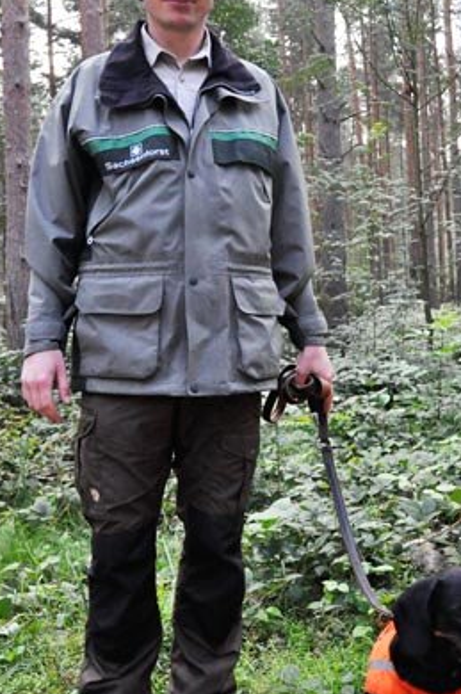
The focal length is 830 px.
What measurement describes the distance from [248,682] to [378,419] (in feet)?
9.25

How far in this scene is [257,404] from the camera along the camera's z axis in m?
2.82

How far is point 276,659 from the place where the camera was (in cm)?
335

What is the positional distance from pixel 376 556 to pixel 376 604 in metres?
1.28

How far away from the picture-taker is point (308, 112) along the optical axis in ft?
84.4

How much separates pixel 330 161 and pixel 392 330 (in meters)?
3.67

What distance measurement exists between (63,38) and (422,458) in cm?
1941

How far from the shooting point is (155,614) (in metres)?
2.84

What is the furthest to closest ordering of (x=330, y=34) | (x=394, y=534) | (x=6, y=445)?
(x=330, y=34), (x=6, y=445), (x=394, y=534)

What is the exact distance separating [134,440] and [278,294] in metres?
0.71

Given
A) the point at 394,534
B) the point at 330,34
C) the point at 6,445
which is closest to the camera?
the point at 394,534

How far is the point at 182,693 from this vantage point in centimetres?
287

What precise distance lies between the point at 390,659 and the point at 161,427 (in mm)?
974

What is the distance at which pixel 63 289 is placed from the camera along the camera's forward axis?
2685 mm

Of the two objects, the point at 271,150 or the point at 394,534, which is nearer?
the point at 271,150

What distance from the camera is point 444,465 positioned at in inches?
173

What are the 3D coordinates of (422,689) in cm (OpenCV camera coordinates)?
(54, 96, 234)

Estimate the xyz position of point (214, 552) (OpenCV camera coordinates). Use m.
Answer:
(-0.05, 0.69, 2.80)

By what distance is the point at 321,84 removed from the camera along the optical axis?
40.6ft

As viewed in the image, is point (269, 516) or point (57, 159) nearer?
point (57, 159)

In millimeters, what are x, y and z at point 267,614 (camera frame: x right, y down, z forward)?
(164, 1172, 3655)

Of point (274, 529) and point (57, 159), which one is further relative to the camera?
point (274, 529)

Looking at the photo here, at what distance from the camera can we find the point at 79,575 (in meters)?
4.22
